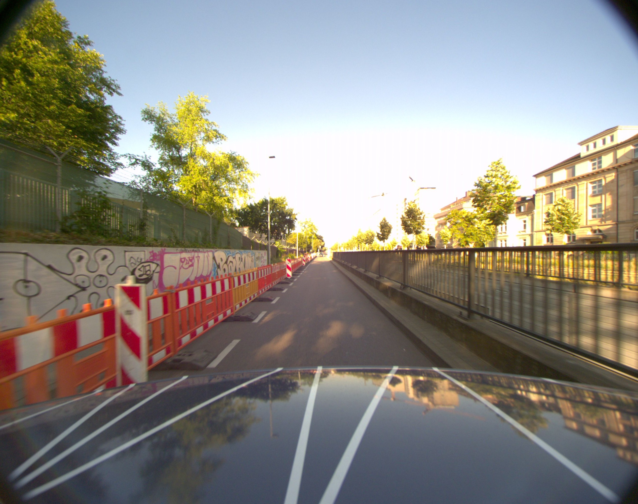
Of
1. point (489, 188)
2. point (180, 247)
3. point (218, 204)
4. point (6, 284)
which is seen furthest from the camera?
point (218, 204)

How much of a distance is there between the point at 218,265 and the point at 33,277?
6668 millimetres

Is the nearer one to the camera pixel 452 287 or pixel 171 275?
pixel 452 287

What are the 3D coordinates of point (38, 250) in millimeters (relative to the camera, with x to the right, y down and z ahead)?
(-4943, -64, 3933)

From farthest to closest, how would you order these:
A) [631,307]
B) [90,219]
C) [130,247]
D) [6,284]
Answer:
1. [130,247]
2. [90,219]
3. [631,307]
4. [6,284]

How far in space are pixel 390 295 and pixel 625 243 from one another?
1868 inches

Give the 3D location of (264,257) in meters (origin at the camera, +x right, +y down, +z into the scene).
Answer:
(-4.62, 0.23, 18.50)

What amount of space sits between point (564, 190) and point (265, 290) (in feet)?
182

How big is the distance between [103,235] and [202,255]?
2979 millimetres

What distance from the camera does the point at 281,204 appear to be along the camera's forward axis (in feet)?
187

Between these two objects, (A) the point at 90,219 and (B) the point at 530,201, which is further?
(B) the point at 530,201

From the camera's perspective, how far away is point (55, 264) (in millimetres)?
4075

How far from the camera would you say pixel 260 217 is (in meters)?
54.8

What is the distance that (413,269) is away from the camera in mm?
5045

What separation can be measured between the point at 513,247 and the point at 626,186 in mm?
19506

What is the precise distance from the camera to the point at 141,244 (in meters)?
7.81

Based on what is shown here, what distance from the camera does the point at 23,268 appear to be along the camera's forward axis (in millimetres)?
3637

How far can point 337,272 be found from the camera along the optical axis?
1759 cm

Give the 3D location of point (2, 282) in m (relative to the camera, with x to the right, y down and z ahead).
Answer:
(-4.81, 0.43, 3.39)

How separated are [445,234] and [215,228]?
131ft

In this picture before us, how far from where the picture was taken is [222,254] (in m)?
10.8

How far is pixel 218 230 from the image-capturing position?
13777 millimetres

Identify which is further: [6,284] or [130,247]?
[130,247]
